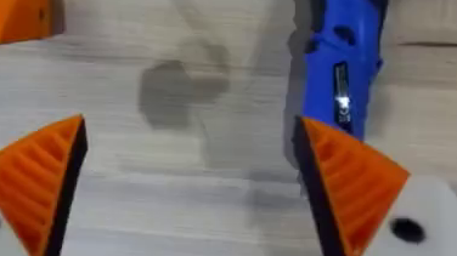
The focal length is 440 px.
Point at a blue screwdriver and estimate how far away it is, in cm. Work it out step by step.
Location: (348, 7)
Endpoints: (311, 14), (383, 22)
Span in the image = √((383 - 311)² + (22 - 14)²) = 72 px
True span ≈ 4.9 cm
Depth = focal length · true span / span in the image = 440 · 4.9 / 72 = 29.9 cm
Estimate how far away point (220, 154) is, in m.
0.369
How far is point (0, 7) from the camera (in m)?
0.281
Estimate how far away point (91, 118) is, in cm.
36.8
